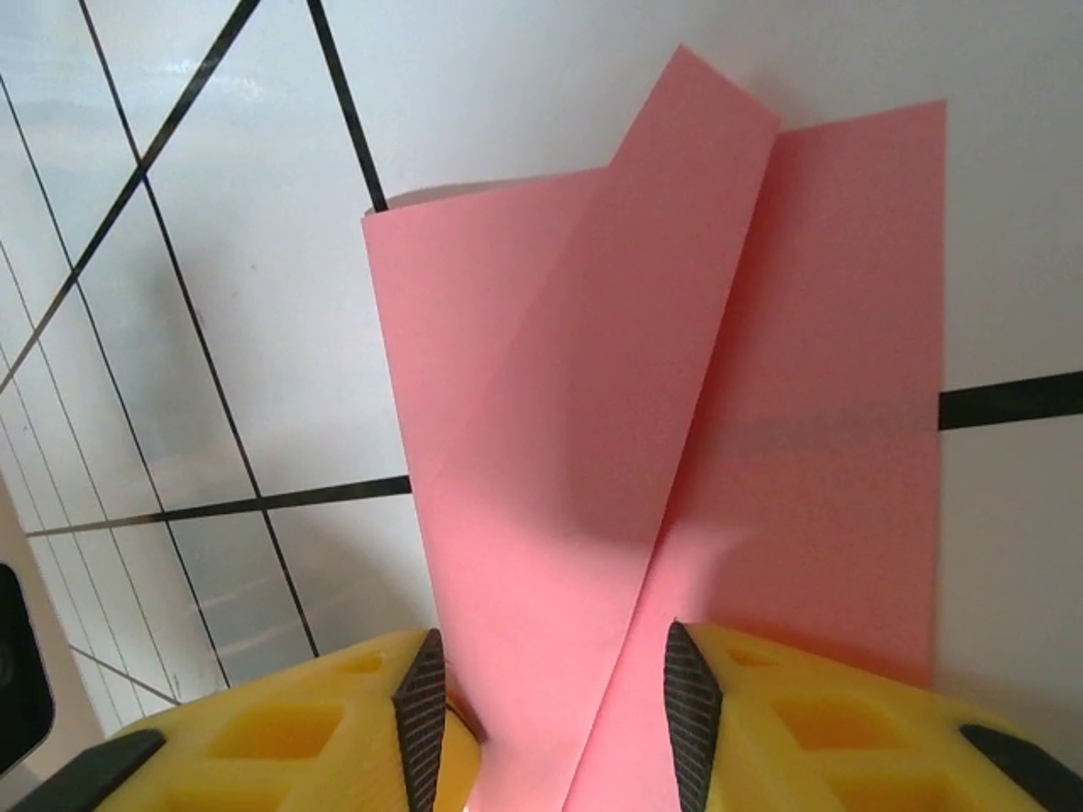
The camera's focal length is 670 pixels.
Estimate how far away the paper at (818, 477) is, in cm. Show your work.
Actual size ~ 3.0 cm
Opposite edges: (691, 437), (936, 515)
Apparent size = sqrt((936 - 691)**2 + (515 - 437)**2) = 257 px
Depth = focal length * actual size / apparent size = 670 * 3.0 / 257 = 7.8 cm
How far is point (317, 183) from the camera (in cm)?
13.1
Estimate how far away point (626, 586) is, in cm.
10.4
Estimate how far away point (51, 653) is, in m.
0.576
